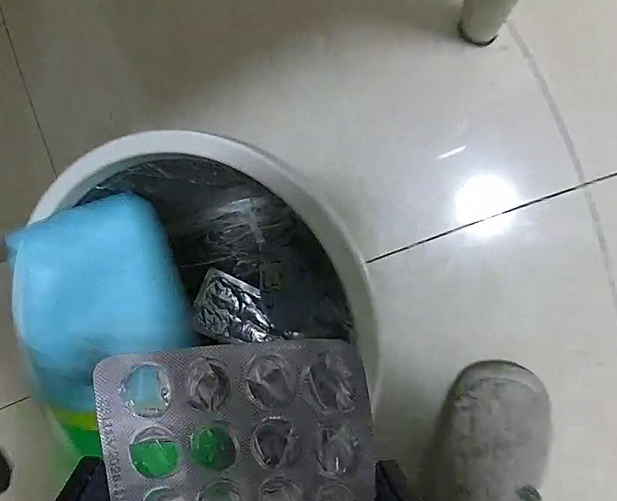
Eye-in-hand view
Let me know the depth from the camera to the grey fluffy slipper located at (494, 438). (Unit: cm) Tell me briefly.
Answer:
40cm or so.
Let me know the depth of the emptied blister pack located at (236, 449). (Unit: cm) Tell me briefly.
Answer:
11cm or so.
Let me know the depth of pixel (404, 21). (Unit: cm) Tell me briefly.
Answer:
43cm or so.
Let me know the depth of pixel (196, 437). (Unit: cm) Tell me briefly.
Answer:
11cm or so.
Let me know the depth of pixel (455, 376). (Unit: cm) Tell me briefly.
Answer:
46cm or so.
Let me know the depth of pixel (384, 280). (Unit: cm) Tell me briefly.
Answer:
46cm or so.
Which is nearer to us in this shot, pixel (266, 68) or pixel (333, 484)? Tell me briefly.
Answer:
Going with pixel (333, 484).
